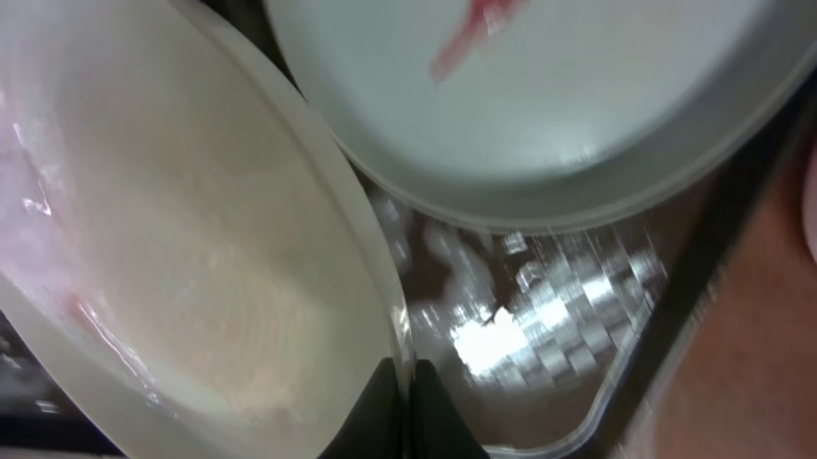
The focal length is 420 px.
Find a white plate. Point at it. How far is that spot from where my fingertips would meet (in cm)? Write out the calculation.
Where the fingertips would meet: pixel (403, 379), depth ≈ 9.5 cm
White plate: pixel (600, 102), depth ≈ 17.1 cm
Ahead = object depth − fingertip depth = 17.1 − 9.5 = 7.6 cm
Right of the fingertips ≈ 8.1 cm
Down from the fingertips ≈ -8.7 cm
Distance = √(ahead² + right² + down²) = √(7.6² + 8.1² + (-8.7)²) = 14.1 cm
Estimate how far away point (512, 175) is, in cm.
18.0
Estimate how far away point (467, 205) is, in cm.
18.3
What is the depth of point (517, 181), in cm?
18.1
